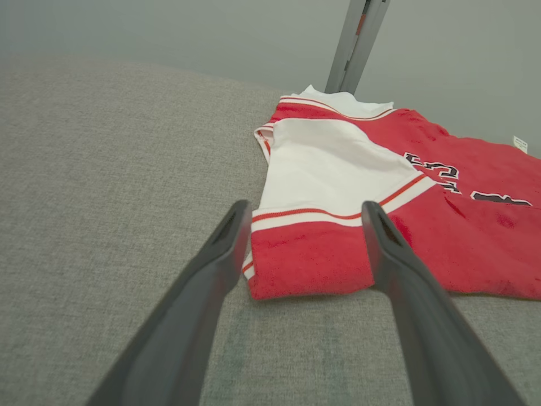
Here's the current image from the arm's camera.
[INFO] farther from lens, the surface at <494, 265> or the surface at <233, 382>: the surface at <494, 265>
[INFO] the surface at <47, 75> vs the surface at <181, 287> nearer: the surface at <181, 287>
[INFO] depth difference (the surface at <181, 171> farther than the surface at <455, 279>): 50 millimeters
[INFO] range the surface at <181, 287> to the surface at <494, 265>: 207 millimeters
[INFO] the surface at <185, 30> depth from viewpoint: 560 millimeters
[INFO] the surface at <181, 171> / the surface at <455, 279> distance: 206 millimeters
